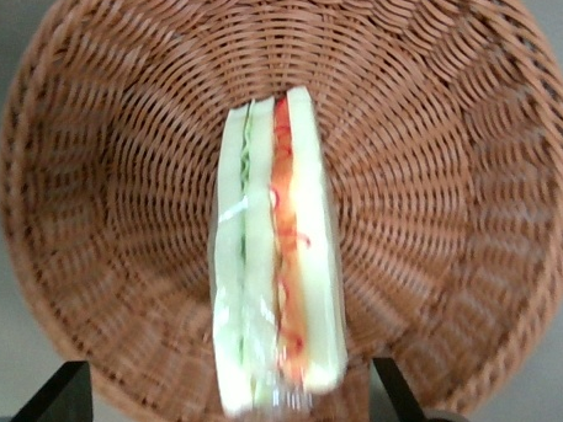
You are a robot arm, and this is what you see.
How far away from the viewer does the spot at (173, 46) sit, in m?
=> 0.263
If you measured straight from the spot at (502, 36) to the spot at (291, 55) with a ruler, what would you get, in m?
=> 0.104
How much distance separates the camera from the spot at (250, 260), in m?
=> 0.202
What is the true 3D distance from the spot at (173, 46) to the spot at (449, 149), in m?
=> 0.162
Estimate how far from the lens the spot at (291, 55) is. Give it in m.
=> 0.256
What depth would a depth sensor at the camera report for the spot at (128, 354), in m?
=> 0.283
